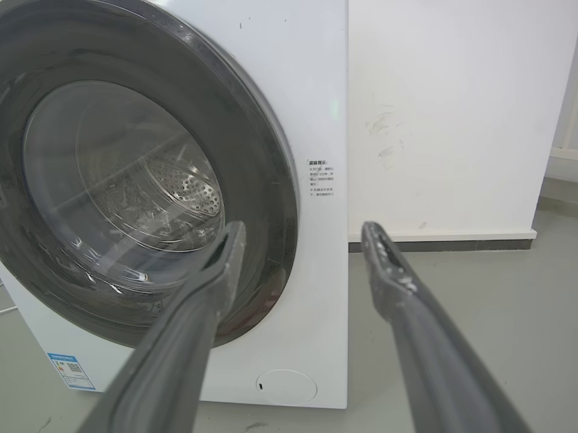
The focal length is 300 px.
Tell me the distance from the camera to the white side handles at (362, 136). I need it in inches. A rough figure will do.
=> I can't find the white side handles in this picture.
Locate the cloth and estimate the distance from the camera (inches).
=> This photo doesn't show any cloth.
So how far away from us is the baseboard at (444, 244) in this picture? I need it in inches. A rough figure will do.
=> 40 inches
